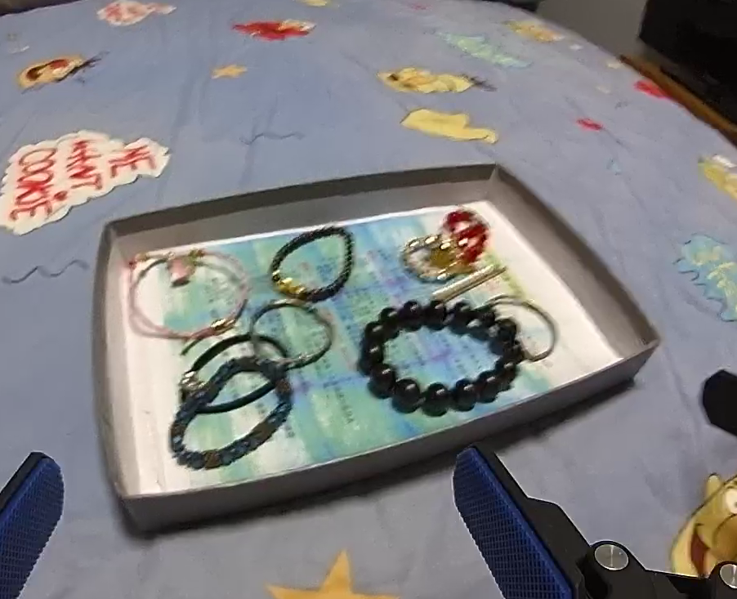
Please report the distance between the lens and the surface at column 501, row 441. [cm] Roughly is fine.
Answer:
Its depth is about 24 cm.
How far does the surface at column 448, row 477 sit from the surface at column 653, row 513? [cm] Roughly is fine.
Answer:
About 12 cm apart.
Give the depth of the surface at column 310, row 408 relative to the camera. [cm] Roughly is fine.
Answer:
Somewhere near 24 cm.
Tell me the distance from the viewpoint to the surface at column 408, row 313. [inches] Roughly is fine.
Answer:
The camera is 11 in from the surface at column 408, row 313.
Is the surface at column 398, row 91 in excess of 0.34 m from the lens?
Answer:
Yes
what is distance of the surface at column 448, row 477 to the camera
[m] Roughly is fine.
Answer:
Approximately 0.22 m.
